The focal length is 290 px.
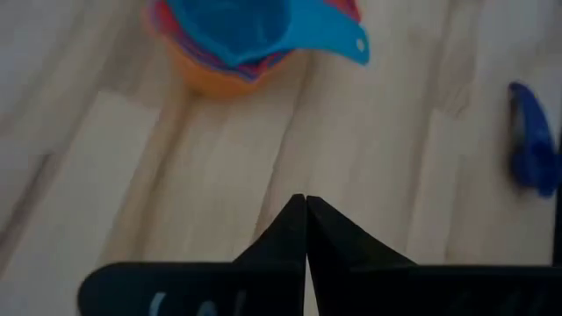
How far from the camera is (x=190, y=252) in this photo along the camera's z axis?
197mm

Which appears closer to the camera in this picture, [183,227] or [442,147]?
[183,227]

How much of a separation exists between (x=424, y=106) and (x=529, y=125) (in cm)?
12.7

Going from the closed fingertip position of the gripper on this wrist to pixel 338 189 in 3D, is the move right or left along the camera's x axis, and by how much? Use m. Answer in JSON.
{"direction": "right", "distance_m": 0.037}

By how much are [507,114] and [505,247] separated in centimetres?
14.9

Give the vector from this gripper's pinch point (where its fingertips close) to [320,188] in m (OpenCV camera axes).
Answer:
(0.021, 0.004, 0.126)

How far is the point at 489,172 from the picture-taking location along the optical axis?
302 millimetres

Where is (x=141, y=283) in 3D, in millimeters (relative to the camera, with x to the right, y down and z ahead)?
(-17, 15, 35)

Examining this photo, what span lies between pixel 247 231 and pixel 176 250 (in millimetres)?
50

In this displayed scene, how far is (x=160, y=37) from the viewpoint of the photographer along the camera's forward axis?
210 millimetres

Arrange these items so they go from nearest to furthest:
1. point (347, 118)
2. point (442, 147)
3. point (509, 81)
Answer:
point (347, 118) → point (442, 147) → point (509, 81)

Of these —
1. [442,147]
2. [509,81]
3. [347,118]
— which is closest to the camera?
[347,118]

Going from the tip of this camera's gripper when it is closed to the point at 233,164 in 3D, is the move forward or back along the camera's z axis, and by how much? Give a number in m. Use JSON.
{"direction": "forward", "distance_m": 0.105}

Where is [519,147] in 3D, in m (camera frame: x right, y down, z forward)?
(0.269, -0.016, 0.319)

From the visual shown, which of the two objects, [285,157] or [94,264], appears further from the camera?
[285,157]

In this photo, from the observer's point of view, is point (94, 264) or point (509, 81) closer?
point (94, 264)

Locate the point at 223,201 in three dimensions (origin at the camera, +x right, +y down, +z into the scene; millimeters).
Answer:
(-44, 30, 209)

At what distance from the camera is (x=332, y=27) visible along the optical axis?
190mm

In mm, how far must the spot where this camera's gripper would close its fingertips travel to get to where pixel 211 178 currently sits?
117

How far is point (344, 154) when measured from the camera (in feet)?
0.81

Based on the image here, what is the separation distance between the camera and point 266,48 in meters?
0.17

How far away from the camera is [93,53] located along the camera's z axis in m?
0.19

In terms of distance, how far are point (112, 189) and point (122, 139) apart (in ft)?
0.11

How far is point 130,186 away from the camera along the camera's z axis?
0.19m

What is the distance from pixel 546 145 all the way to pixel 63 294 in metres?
0.45

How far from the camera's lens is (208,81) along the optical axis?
195 mm

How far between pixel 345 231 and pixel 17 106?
0.22 m
